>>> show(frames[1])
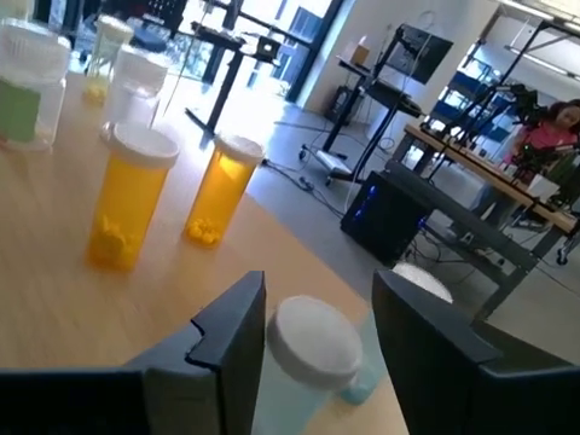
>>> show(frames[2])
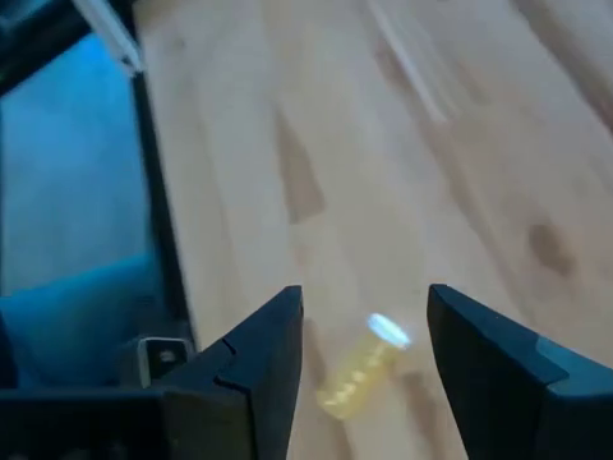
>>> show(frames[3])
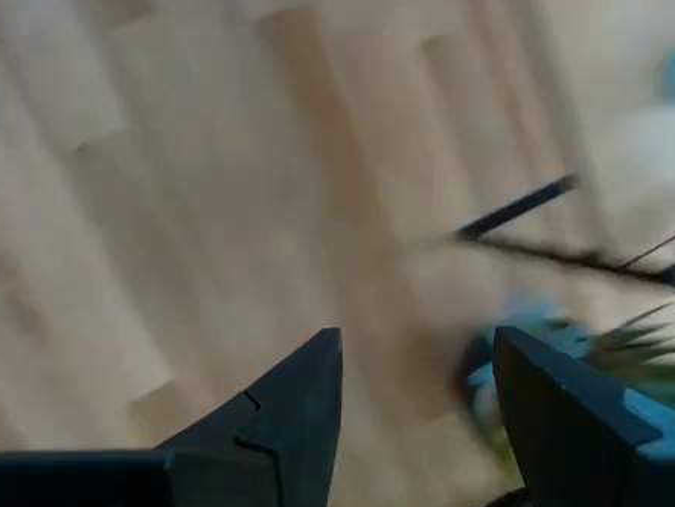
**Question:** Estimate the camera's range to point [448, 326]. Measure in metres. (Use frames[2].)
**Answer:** Approximately 0.09 m

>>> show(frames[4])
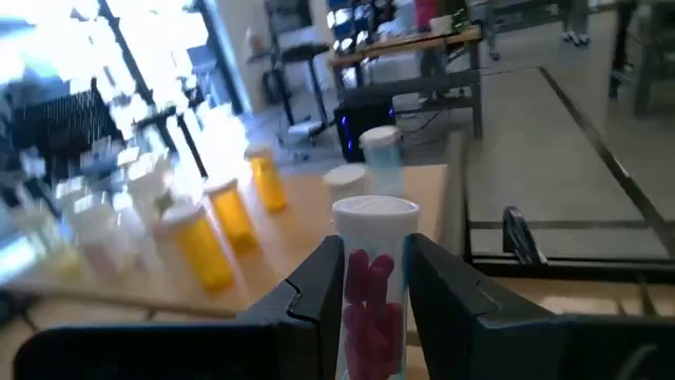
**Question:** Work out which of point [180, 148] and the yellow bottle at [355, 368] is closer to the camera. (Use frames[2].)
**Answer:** The yellow bottle at [355, 368]

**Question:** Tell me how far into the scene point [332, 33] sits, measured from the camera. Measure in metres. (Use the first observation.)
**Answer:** Approximately 4.73 m

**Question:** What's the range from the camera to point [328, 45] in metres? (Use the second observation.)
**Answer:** Approximately 0.35 m

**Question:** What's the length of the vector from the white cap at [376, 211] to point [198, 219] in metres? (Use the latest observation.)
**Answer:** Approximately 0.15 m

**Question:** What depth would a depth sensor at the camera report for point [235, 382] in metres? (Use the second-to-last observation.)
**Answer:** Approximately 0.32 m

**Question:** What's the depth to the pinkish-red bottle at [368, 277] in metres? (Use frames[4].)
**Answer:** Approximately 0.10 m

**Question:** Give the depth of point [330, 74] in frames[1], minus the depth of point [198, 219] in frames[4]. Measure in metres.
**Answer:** 4.79 m

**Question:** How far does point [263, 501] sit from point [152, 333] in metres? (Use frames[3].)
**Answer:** Approximately 0.27 m

